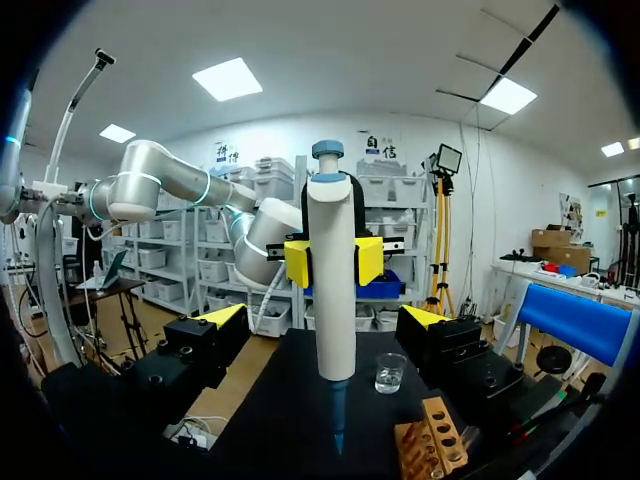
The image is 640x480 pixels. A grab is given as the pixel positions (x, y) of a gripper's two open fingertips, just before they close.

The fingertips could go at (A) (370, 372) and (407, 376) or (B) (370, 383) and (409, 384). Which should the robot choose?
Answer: A

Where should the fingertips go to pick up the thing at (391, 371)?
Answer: [[371, 368], [408, 372]]

